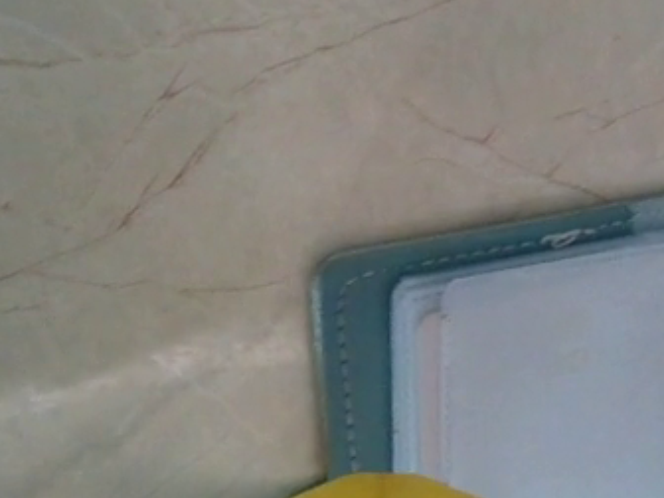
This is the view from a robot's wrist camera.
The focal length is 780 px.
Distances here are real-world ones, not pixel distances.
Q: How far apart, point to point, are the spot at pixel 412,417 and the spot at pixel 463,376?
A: 11 mm
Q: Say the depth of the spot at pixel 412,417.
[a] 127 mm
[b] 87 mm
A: [a]
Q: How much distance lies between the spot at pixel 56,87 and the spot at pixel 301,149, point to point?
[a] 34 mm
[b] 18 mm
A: [a]
